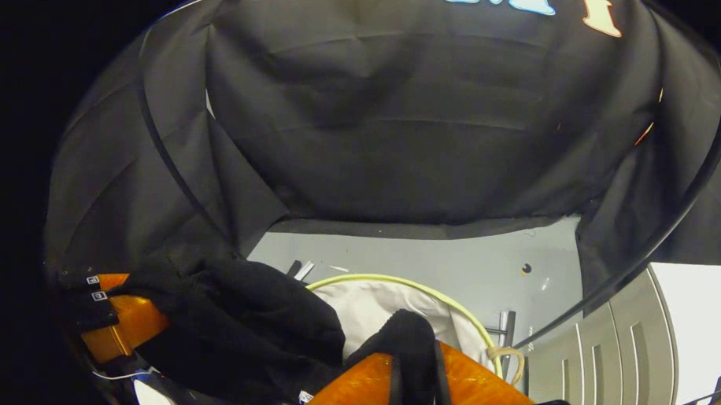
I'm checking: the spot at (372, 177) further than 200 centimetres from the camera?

no

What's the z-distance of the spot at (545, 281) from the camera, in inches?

~26.5 inches

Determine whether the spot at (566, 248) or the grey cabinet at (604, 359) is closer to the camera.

the grey cabinet at (604, 359)

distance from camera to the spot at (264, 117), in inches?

~31.2 inches

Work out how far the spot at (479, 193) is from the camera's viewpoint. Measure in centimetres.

~85.0 centimetres

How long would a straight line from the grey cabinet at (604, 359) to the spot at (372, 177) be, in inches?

~33.9 inches

